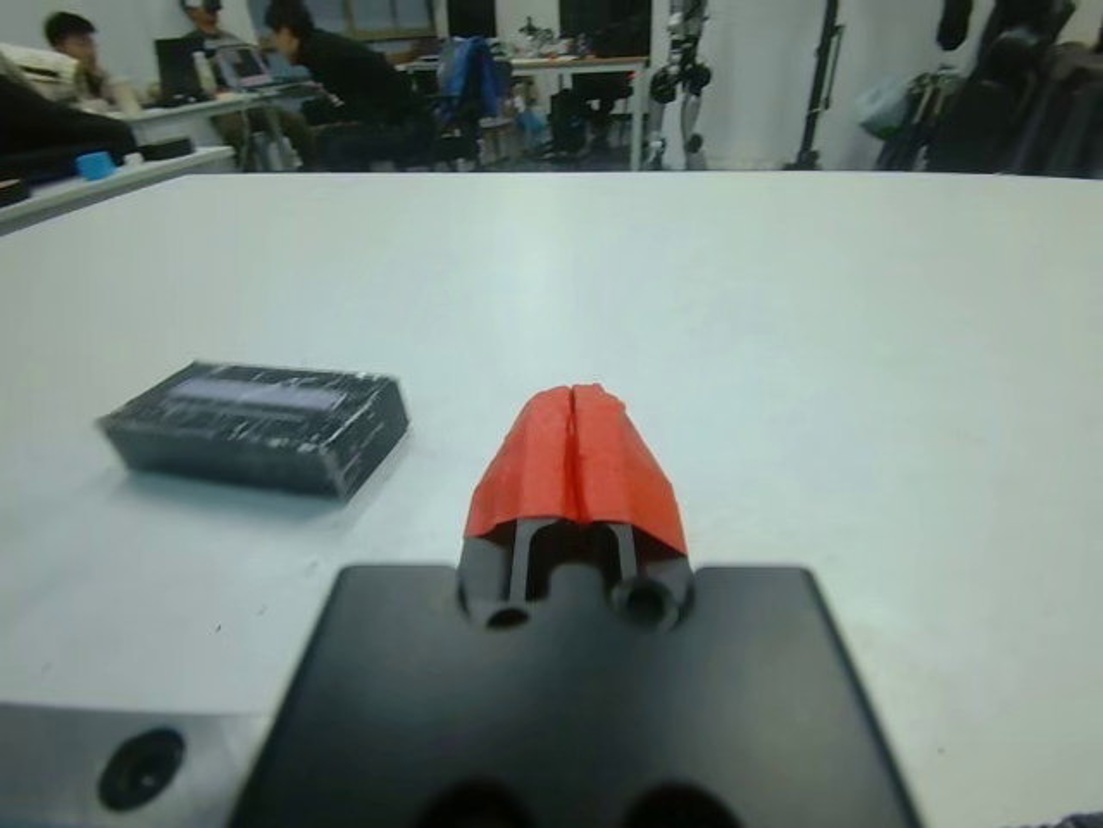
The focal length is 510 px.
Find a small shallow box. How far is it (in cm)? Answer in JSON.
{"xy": [288, 430], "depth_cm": 20.3}
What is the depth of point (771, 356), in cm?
28.2
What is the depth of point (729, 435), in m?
0.226
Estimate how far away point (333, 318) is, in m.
0.356
